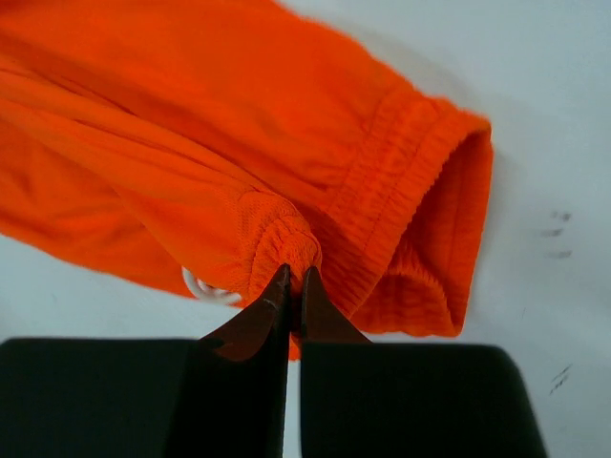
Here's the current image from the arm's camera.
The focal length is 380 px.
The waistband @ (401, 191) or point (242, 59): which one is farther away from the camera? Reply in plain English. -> Of the waistband @ (401, 191) and point (242, 59), the one with the larger depth is point (242, 59).
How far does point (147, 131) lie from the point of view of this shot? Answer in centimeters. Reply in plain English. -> Point (147, 131) is at a depth of 22.6 cm.
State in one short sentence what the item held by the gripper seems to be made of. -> It seems to be made of soft fabric.
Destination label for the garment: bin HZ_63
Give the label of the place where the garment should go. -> Bin HZ_63
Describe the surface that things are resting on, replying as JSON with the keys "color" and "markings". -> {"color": "white or pale grey", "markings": "a few small dark marks"}
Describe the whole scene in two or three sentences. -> A dark two-fingered gripper is pinching a bright orange-red garment with a gathered, stitched band at one end. The garment lies folded on a pale surface with a few dark marks, and a small blurred white loop shows beside the gripped fabric.
